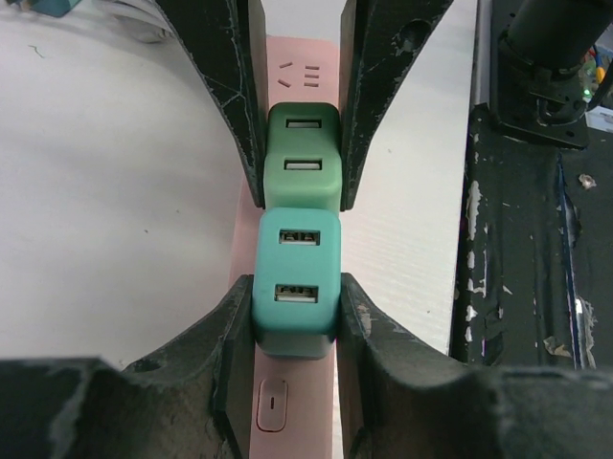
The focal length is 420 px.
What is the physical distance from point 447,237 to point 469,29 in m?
0.232

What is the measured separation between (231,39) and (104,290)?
154 mm

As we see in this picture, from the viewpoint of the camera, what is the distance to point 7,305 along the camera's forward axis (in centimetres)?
19.6

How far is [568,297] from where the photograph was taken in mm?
237

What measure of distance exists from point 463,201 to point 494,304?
0.073m

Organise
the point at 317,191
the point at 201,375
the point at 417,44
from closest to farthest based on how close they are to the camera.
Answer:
the point at 201,375
the point at 417,44
the point at 317,191

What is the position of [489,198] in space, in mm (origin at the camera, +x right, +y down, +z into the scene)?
(119, -20, 269)

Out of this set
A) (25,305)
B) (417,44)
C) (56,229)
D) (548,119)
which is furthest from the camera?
(548,119)

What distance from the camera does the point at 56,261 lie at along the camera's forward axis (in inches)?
8.28

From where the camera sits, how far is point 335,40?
33.6 centimetres

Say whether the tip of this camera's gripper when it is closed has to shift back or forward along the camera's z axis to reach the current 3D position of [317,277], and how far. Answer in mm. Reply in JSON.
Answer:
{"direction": "back", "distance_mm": 30}

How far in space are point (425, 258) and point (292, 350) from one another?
13.7 cm

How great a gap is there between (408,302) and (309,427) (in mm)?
103

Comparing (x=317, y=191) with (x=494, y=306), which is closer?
(x=317, y=191)

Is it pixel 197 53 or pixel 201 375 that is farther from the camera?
pixel 197 53

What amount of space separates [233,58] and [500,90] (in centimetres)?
27.6

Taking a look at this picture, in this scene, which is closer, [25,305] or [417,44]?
[417,44]

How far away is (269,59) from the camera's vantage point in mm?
222

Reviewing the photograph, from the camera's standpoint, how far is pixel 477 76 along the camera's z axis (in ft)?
1.106

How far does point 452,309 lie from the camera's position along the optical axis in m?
0.228

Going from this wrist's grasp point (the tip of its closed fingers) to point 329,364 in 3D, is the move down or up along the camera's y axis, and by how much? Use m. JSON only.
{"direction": "down", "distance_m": 0.030}

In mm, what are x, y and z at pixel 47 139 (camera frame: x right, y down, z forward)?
(-158, -55, 250)

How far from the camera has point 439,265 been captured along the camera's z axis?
239 millimetres

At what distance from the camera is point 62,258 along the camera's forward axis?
212mm

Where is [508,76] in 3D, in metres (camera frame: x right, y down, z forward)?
(0.158, -0.120, 0.324)

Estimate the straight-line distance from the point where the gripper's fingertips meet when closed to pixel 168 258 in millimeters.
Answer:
99

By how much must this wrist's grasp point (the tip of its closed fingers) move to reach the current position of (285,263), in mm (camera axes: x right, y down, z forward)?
(-3, -9, -28)
